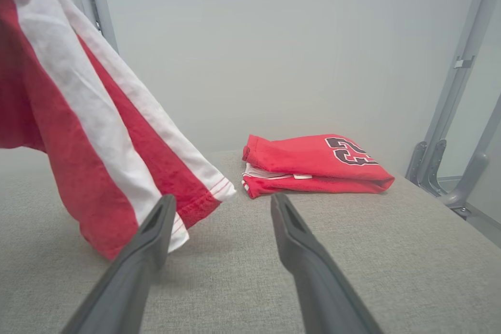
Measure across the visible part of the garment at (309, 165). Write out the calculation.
Physical size: about 19.0 cm
Edge pixels: (246, 166), (379, 165)
Apparent size = sqrt((379 - 246)^2 + (166 - 165)^2) = 133 px
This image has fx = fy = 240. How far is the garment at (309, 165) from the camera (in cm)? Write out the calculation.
Distance = focal length * physical size / apparent size = 240 * 19.0 / 133 = 34.3 cm
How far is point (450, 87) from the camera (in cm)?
67.9
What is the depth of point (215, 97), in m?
0.70
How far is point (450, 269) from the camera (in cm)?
20.9
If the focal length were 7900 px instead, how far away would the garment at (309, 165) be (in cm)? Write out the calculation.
Distance = focal length * physical size / apparent size = 7900 * 19.0 / 133 = 1128.6 cm
